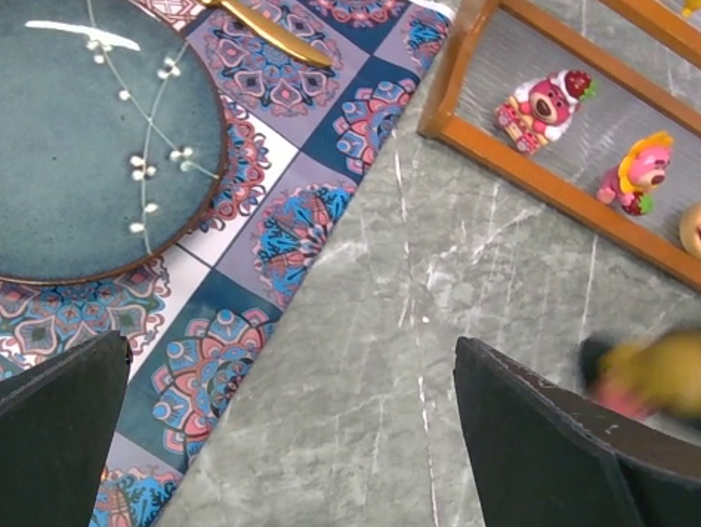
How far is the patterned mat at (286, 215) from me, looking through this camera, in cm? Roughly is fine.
41 cm
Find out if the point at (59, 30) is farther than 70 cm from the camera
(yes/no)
no
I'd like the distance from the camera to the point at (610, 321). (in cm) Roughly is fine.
50 cm
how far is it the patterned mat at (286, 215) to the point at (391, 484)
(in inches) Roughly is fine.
8 in
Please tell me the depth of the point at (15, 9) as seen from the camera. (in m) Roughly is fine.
0.36 m
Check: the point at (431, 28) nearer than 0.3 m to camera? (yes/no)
no
